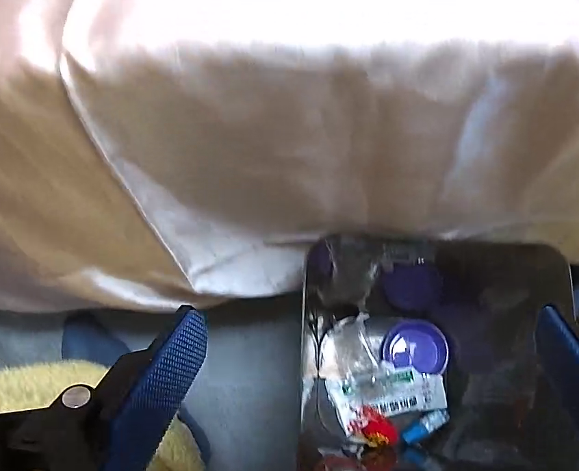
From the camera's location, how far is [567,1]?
0.142m

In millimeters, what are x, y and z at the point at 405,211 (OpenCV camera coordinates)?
(70, -14, 247)

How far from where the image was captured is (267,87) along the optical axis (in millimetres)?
149

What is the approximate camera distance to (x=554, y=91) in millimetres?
152

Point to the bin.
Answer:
[509,270]

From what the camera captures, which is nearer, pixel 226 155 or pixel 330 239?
pixel 226 155

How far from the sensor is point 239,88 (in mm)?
149

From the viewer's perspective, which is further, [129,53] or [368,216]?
[368,216]

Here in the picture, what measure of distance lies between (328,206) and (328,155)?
0.050m

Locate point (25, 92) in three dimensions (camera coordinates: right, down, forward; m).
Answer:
(-0.108, -0.051, 0.137)

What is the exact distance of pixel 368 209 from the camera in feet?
0.797

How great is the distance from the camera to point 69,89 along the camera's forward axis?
13.9 cm

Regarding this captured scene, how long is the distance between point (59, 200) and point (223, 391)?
0.322 metres

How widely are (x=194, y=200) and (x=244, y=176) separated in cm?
3.5

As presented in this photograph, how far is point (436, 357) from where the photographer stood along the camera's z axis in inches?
17.14

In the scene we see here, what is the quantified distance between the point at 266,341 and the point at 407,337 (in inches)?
6.22

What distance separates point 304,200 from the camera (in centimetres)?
23.0

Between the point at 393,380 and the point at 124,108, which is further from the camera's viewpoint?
the point at 393,380
